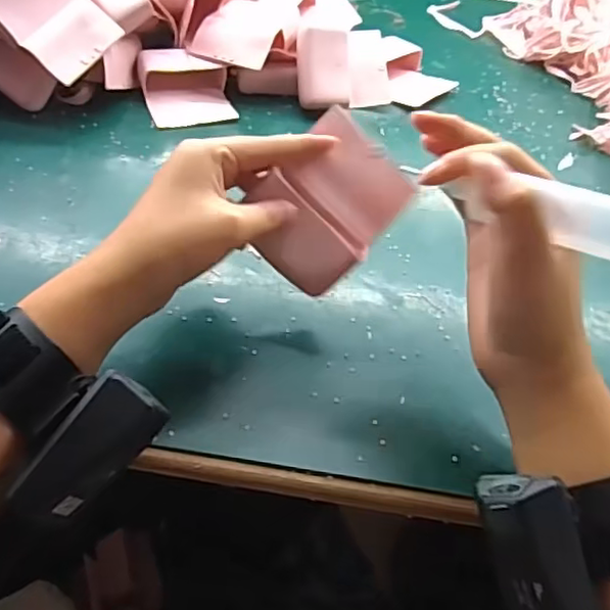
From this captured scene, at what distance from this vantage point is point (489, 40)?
0.694m

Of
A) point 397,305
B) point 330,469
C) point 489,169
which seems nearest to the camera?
point 489,169

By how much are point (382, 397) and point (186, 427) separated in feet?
0.353

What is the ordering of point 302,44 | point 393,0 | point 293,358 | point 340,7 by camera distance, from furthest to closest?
point 393,0 → point 340,7 → point 302,44 → point 293,358

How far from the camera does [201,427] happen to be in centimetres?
31.7

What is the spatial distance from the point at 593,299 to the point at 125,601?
55.0 centimetres

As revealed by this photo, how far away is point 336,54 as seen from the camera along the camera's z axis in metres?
0.518

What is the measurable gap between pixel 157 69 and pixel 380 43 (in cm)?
20.5

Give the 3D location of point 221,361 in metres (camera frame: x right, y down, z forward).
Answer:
(-0.048, 0.031, 0.350)

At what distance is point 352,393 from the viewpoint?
34.8cm

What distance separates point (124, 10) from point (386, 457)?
38.3 cm

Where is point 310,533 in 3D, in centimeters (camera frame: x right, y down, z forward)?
(0.2, 25.4, 73.3)

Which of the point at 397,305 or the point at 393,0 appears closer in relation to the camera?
the point at 397,305

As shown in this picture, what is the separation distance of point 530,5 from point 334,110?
464 mm

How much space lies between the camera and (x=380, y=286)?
0.407m

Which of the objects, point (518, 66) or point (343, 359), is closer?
point (343, 359)

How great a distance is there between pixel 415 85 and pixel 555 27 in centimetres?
17.1

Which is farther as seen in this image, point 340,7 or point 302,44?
point 340,7

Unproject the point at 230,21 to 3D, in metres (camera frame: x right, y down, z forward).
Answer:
(-0.065, -0.246, 0.522)

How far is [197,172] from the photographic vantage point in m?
0.299

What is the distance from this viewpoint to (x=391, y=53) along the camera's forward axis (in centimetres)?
56.8

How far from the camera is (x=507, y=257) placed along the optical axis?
284 millimetres

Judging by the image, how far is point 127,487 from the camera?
71.6 cm
